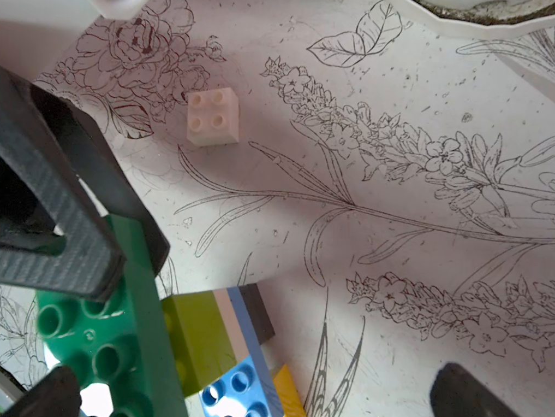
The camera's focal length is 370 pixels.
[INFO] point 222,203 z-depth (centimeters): 26
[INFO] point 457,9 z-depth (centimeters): 24
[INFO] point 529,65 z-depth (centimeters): 23
